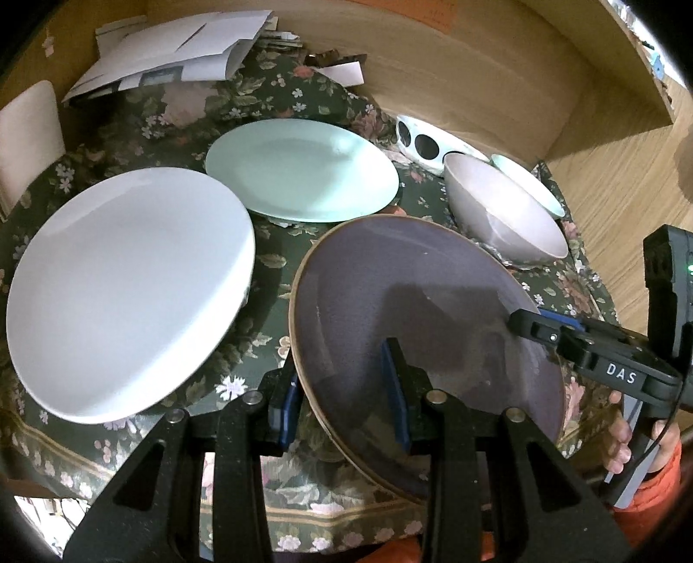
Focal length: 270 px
> How far does the camera sit from the point at 218,85?
A. 0.691 m B. 0.361 m C. 1.325 m D. 0.188 m
D
> Roughly how far is the purple plate seen at 415,320 from the green plate seen at 299,169 in the actual scene?
A. 0.384 m B. 1.770 m C. 0.825 m D. 0.179 m
D
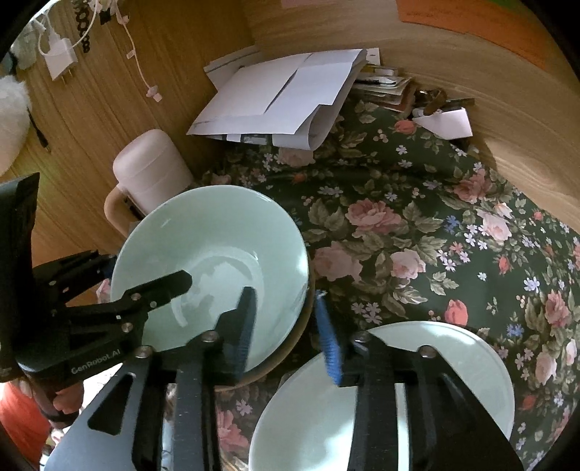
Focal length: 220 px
> How far does the camera sit from the point at 115,271?
A. 0.284 m B. 0.070 m C. 0.141 m
C
> Roughly how far is the floral cloth seen at 417,217 from the point at 140,356 in the actual scene?
A. 0.124 m B. 0.254 m
B
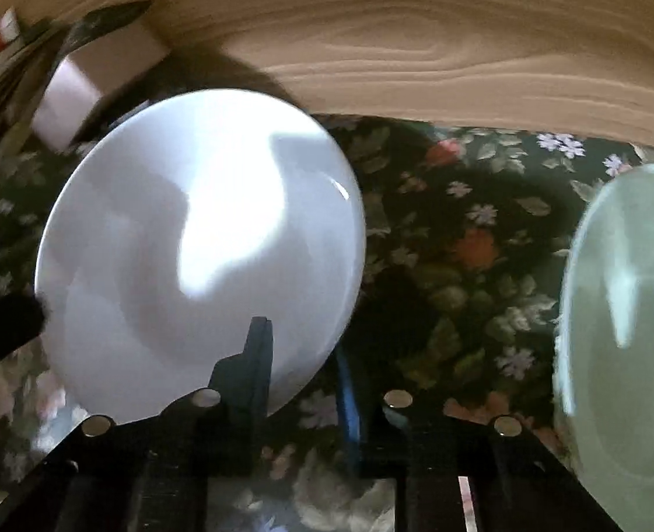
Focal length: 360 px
> How far does the camera sit from the white bowl seen at 202,253?
A. 0.163 m B. 0.814 m C. 0.278 m D. 0.476 m
A
> Roughly how far is the point at 461,403 from the point at 285,452 in the actual scene?
A. 0.127 m B. 0.069 m
B
